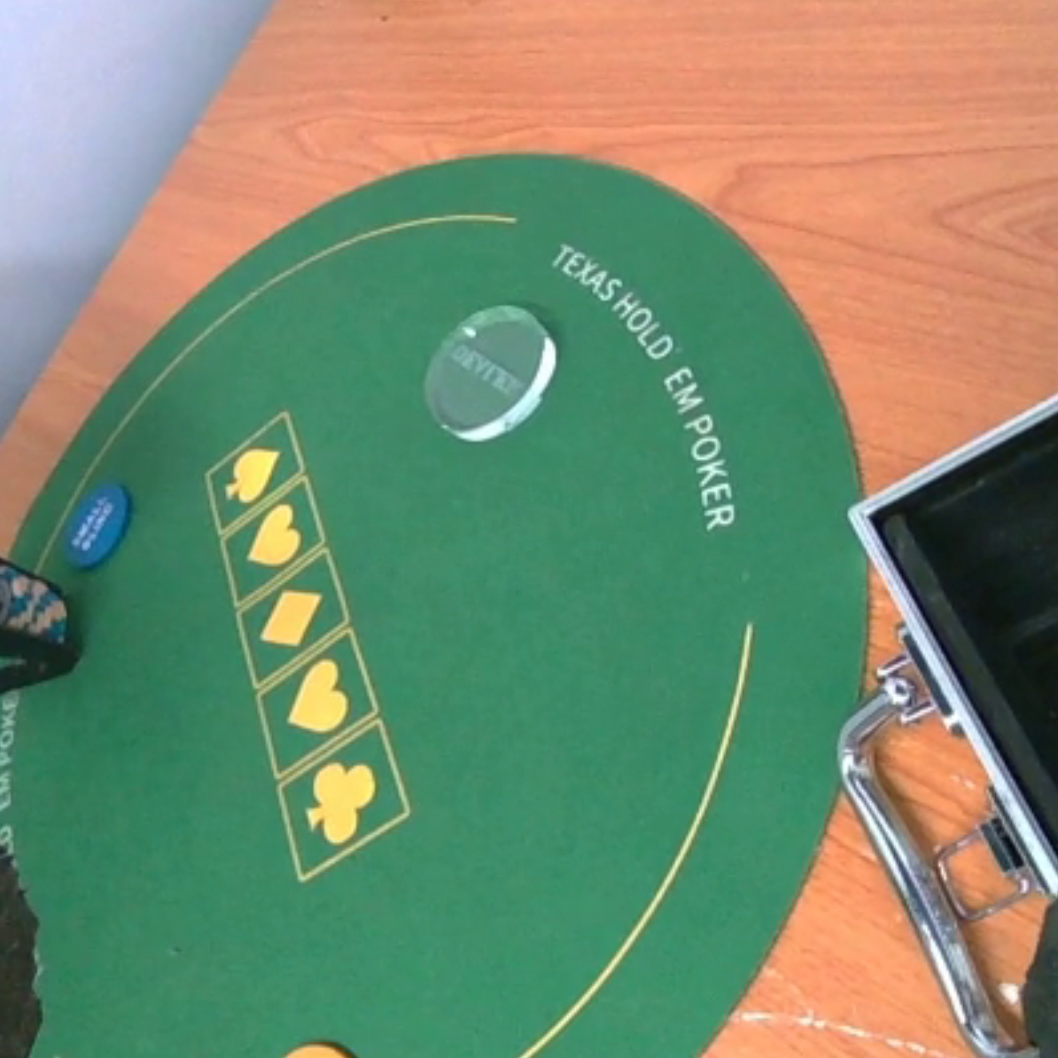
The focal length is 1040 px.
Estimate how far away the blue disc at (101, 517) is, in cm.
55.5
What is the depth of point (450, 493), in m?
0.437
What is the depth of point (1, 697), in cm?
54.8
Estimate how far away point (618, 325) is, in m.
0.424
